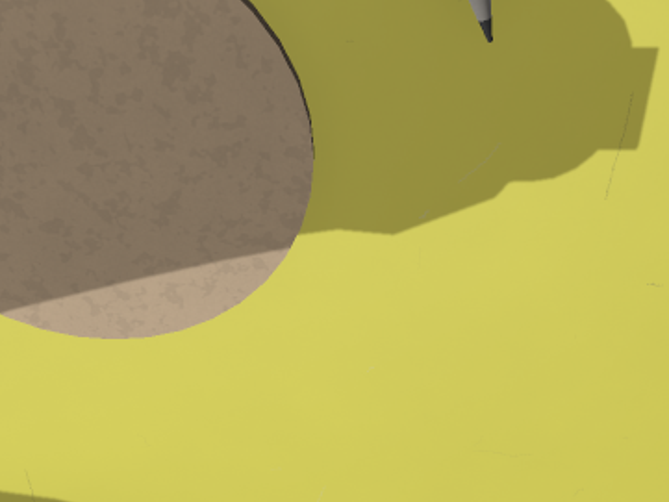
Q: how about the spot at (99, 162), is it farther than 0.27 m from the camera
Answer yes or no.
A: no
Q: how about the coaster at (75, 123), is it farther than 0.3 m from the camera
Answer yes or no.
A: no
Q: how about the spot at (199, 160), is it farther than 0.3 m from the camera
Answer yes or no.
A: no
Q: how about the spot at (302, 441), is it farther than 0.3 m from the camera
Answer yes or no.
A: no
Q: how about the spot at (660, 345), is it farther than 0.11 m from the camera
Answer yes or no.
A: yes
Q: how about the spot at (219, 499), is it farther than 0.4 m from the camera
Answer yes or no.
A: no
